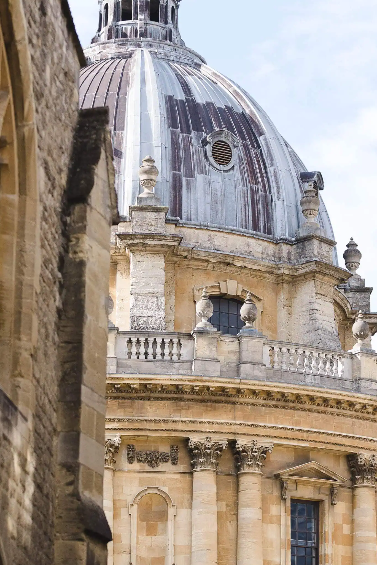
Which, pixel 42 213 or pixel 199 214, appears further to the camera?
pixel 199 214

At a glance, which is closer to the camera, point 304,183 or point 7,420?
point 7,420

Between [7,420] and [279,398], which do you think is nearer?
[7,420]

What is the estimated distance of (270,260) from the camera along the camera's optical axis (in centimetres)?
5198

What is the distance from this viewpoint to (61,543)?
16786 mm

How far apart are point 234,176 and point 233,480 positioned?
36.6ft

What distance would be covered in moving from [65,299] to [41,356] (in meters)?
1.28

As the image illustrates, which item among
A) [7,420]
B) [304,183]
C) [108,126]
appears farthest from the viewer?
[304,183]

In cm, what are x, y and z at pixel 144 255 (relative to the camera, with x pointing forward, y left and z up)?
(4976, 122, 74)

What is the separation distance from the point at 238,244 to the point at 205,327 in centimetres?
673

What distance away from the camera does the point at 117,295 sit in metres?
50.0

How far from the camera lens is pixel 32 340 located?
15.8 metres

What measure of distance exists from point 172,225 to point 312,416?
773 centimetres

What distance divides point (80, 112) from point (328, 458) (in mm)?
28746

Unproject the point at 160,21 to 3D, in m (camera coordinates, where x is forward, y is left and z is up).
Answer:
(58.95, 0.93, 8.57)

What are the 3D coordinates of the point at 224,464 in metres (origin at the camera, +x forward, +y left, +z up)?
(45.56, -0.91, -4.60)

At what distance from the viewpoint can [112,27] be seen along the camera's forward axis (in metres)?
58.4

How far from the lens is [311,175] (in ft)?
180

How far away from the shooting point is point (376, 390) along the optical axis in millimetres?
46685

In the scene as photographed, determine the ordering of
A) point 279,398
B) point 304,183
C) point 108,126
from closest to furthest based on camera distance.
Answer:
point 108,126, point 279,398, point 304,183

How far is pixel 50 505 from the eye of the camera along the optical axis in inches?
655

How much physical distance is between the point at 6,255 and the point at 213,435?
2989 centimetres

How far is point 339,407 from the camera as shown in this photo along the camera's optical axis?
4623 cm
